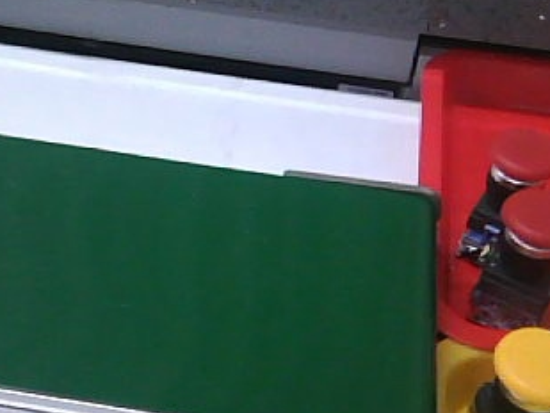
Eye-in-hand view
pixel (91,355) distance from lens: 35.3 centimetres.
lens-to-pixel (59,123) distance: 57.0 centimetres.
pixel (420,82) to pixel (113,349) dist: 30.9 centimetres.
